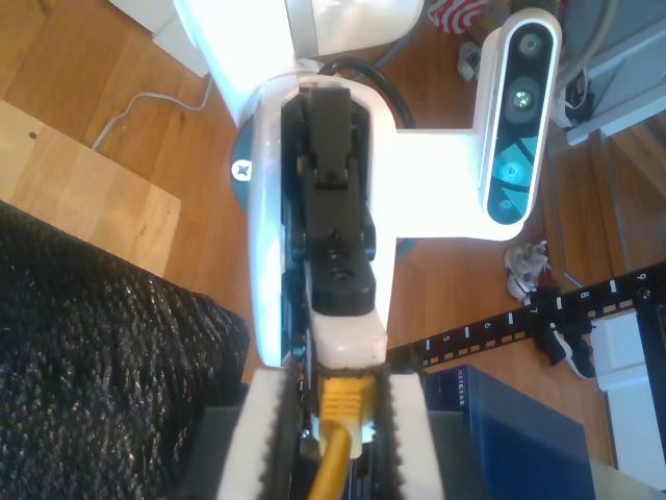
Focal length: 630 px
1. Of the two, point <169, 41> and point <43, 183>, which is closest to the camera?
point <43, 183>
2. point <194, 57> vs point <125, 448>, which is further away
point <194, 57>
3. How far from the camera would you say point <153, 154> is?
1.72 m
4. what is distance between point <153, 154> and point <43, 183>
1.10 m
